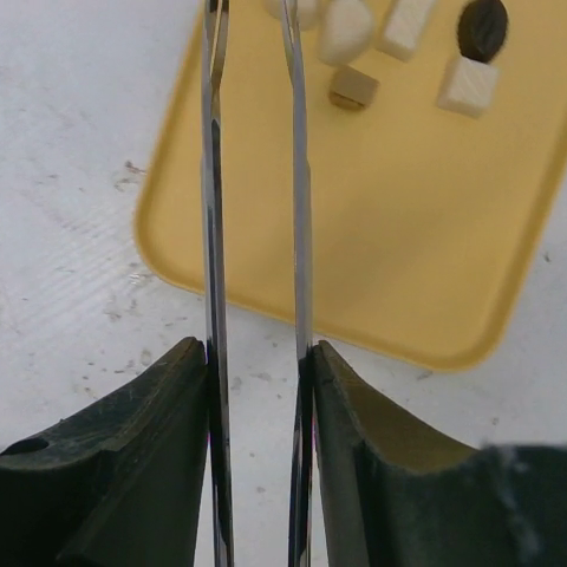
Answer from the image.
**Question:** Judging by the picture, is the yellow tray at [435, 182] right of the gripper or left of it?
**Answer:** right

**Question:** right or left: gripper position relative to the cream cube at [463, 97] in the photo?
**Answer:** left

